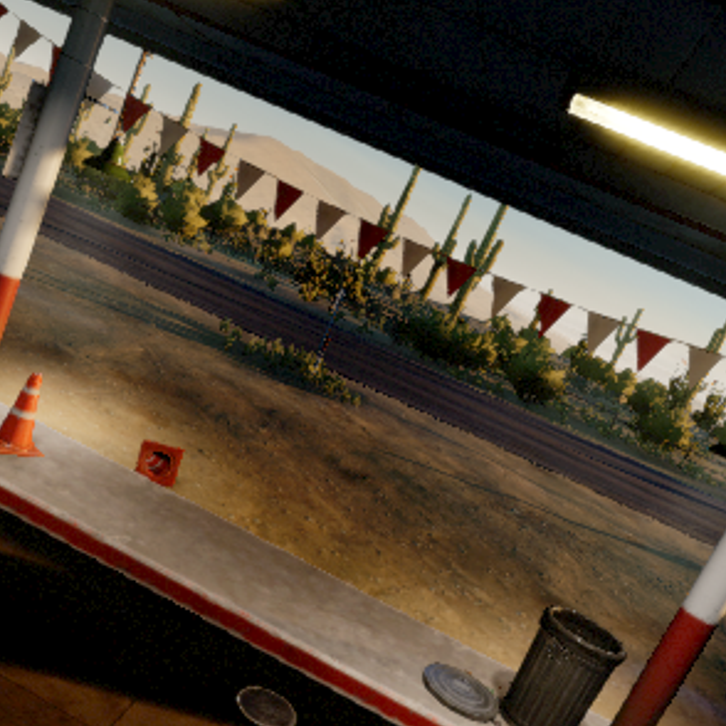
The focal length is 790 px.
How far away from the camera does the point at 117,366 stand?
11.0 meters

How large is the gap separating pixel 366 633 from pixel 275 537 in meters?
1.86

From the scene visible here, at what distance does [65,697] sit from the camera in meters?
4.36

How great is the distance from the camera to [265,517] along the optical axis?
8242 mm

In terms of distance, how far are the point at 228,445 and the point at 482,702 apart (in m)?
4.95

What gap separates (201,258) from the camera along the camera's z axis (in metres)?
29.2

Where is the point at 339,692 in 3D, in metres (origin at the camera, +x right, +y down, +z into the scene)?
(-0.19, 2.47, 5.71)

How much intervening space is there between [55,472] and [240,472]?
2814 mm

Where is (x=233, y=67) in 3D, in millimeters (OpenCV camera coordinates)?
(-1421, -3119, 8646)

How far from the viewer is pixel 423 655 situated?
6.45 meters

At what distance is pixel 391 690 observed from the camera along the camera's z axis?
5.68m

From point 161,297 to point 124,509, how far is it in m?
11.2

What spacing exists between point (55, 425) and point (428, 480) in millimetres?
5816

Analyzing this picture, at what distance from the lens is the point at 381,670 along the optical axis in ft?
19.4

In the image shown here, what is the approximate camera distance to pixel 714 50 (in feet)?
11.1

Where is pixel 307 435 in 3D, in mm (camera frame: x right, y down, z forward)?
(-860, 1118, 11630)

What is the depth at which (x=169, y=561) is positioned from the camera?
19.9 ft

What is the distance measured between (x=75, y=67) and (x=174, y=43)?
255 centimetres
